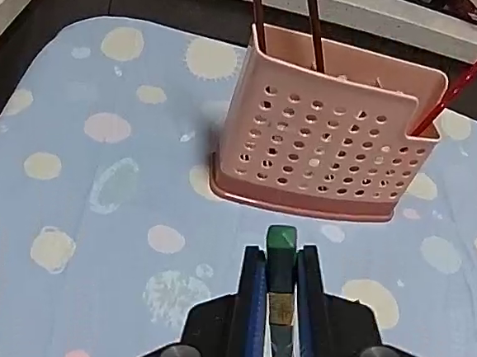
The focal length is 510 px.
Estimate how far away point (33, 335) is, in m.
0.282
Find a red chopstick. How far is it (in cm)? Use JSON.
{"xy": [465, 78], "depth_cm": 45.3}
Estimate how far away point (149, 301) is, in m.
0.337
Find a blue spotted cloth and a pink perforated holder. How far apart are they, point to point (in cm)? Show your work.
Blue spotted cloth: pixel (84, 231), depth ~ 36.3 cm
Pink perforated holder: pixel (314, 145), depth ~ 41.8 cm
Gap in the image plane ~ 18.9 cm
Depth gap = 41.8 - 36.3 = 5.5 cm
Straight-line distance = sqrt(gap in the image plane**2 + depth gap**2) = sqrt(18.9**2 + 5.5**2) = 19.7 cm
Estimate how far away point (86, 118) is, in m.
0.466
